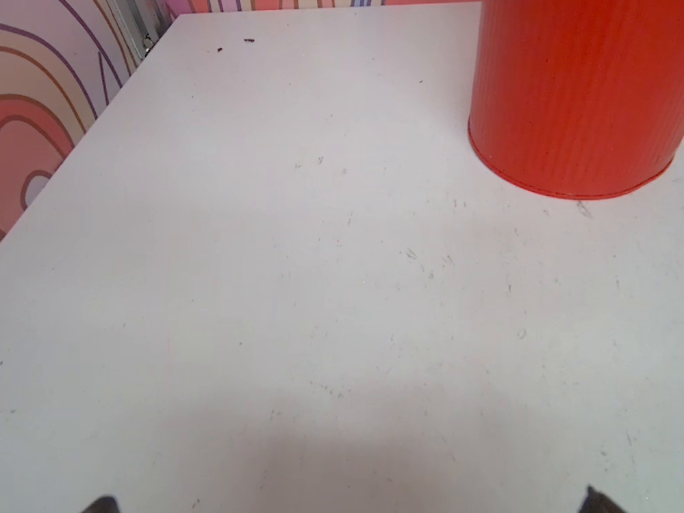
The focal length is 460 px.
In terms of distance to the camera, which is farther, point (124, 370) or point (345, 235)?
point (345, 235)

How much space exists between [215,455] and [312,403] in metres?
0.040

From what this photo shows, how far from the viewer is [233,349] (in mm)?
197

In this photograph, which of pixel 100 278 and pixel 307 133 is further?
pixel 307 133

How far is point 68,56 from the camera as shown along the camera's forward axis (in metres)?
0.372

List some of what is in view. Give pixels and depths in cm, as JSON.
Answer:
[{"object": "red pen cup", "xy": [611, 38], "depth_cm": 17.0}]

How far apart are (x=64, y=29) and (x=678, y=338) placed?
0.444 meters

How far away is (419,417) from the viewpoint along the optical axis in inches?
6.69

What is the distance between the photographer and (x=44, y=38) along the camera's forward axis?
348 millimetres

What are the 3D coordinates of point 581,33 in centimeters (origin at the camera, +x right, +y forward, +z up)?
(9.0, 17.3, 7.8)

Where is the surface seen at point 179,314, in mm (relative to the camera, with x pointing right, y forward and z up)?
(-75, 212, -25)

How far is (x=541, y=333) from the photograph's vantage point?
18.4cm

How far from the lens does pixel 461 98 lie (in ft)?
0.941

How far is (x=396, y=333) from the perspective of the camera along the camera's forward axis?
0.631 ft

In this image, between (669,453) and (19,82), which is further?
(19,82)

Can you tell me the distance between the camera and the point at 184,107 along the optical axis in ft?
1.048

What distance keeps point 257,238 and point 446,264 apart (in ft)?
0.312

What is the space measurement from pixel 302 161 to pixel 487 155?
0.103 metres
